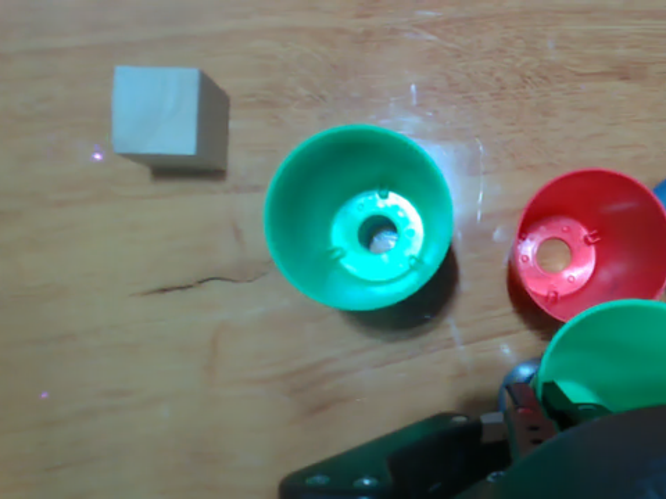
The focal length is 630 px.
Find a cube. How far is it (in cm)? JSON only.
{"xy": [171, 106], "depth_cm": 34.5}
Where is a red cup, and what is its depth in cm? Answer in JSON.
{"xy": [595, 209], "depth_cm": 35.9}
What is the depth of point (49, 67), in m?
0.399
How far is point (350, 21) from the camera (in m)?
0.400
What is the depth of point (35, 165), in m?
0.396
